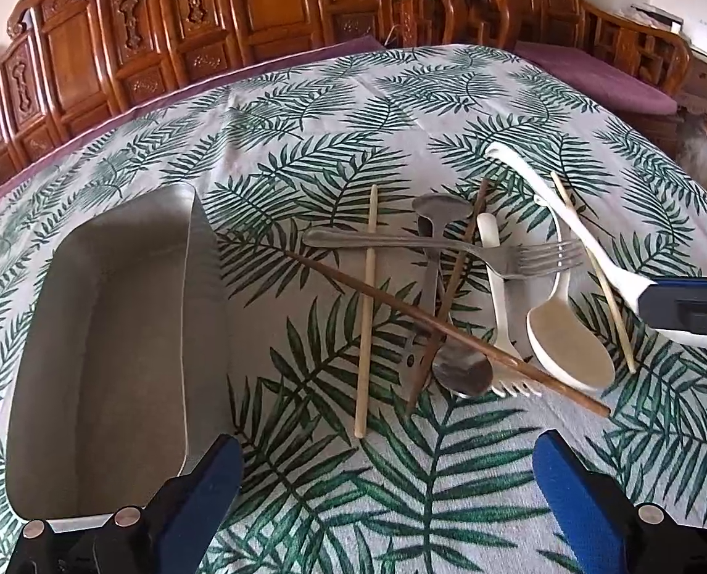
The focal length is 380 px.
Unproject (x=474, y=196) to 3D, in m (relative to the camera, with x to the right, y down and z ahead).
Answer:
(0.090, -0.071, 0.274)

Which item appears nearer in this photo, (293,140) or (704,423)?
(704,423)

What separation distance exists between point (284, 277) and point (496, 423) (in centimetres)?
15.1

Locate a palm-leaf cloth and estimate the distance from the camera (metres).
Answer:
[389,560], 0.127 metres

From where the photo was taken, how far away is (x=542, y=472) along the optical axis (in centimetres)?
9.4

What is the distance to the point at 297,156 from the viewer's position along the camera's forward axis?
0.340 m

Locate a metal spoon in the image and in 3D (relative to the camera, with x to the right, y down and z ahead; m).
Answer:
(463, 372), at (0.054, 0.042, 0.179)

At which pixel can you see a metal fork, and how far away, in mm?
[510,262], 225 mm

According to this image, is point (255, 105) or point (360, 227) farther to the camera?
point (255, 105)

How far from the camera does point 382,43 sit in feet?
3.351

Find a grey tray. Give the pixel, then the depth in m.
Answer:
(186,314), 0.158 m

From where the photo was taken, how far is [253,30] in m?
0.974

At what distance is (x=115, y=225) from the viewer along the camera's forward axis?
9.35 inches

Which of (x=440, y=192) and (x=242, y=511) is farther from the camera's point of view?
(x=440, y=192)

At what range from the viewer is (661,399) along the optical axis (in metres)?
0.152

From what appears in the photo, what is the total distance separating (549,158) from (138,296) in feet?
1.203

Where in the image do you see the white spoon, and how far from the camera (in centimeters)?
(574, 221), 23.9 centimeters

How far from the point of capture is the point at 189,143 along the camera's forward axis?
40.4 cm

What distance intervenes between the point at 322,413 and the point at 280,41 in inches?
47.98

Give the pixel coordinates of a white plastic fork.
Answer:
(497,295)

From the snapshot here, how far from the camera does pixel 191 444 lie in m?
0.119

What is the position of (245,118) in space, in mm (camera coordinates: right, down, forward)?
(-136, -211, 427)

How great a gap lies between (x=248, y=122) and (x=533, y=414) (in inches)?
16.72
